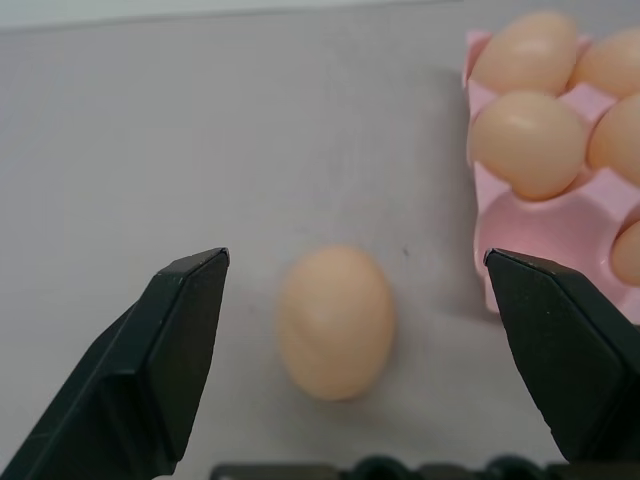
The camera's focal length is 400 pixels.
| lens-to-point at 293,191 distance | 17.0 cm. |
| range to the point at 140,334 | 6.4 cm. |
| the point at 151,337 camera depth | 6.3 cm. |
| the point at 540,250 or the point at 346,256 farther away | The point at 540,250. |
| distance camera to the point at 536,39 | 16.1 cm. |
